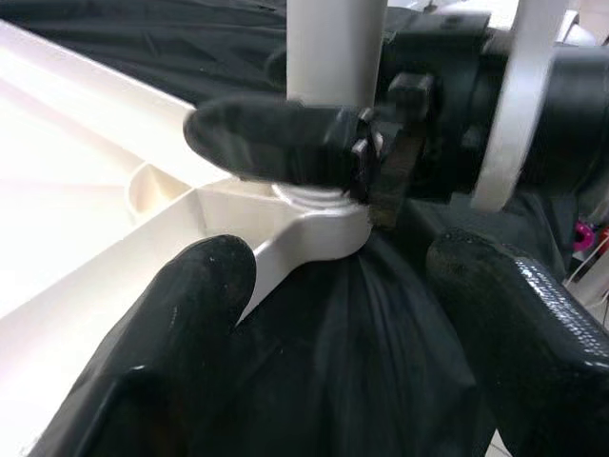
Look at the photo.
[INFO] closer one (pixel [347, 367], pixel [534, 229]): pixel [347, 367]
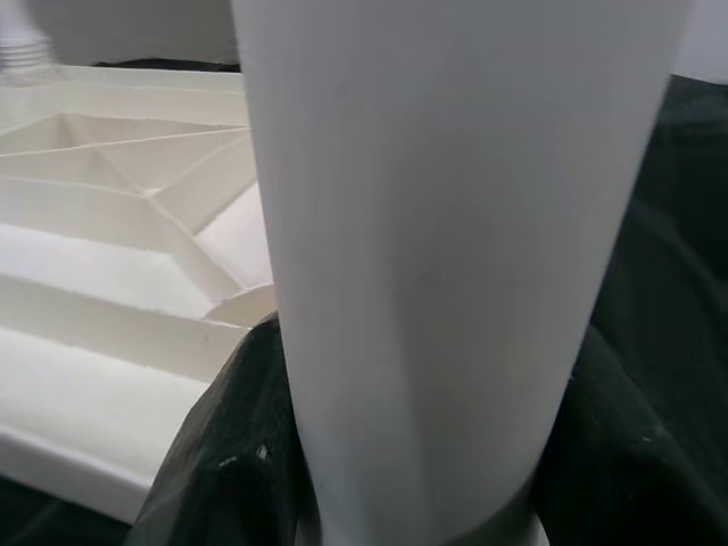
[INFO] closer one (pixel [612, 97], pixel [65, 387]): pixel [612, 97]
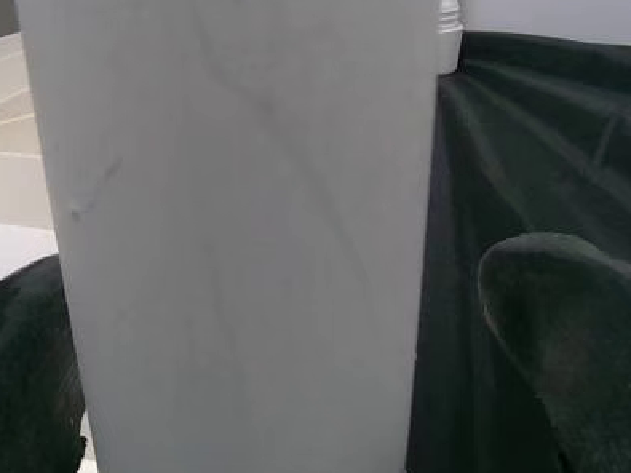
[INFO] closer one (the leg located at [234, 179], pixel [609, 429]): leg located at [234, 179]
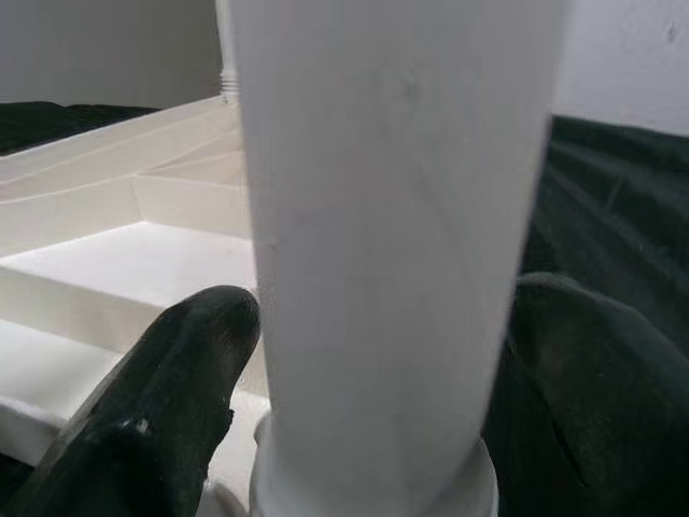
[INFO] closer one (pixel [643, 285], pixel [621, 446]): pixel [621, 446]
